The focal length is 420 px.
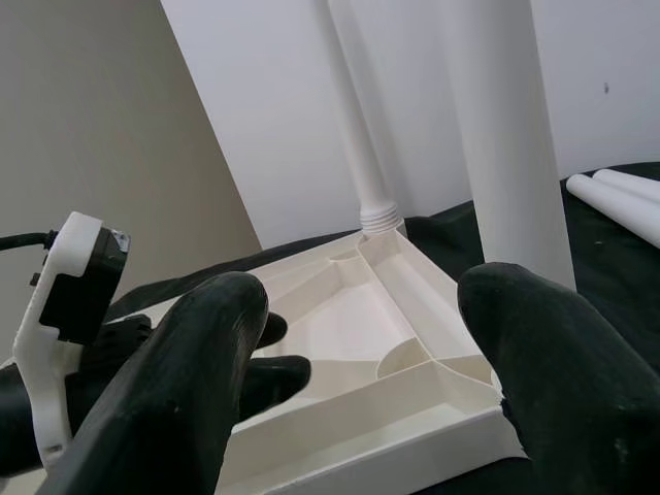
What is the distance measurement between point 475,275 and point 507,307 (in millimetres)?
14

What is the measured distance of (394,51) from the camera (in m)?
0.55

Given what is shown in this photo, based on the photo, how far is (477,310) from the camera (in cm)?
9.1

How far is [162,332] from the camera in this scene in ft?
0.22

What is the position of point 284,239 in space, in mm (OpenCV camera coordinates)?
(-77, -2, 715)

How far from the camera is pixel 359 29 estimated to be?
556 mm

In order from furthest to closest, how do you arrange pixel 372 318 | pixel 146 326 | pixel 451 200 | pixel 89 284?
1. pixel 451 200
2. pixel 372 318
3. pixel 146 326
4. pixel 89 284

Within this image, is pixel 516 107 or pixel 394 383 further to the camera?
pixel 394 383

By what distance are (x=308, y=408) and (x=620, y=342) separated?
0.21m

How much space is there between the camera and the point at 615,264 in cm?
34.3

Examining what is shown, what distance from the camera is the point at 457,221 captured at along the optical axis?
51.5 cm

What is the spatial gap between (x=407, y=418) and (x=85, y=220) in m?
0.20

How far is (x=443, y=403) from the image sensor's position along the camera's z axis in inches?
9.87

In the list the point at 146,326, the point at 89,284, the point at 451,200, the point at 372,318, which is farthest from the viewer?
the point at 451,200

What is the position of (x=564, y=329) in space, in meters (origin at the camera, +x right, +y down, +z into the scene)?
(0.038, 0.014, 0.068)

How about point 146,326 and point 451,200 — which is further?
point 451,200

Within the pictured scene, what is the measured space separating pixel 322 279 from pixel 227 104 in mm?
375

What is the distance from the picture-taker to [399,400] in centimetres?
25.3

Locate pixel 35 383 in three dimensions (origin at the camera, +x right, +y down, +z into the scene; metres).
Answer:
(-0.119, 0.058, 0.168)

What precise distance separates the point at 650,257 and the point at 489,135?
0.835 ft

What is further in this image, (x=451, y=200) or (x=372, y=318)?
(x=451, y=200)

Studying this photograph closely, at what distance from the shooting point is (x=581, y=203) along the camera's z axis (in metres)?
0.47

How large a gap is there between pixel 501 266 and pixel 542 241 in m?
0.11
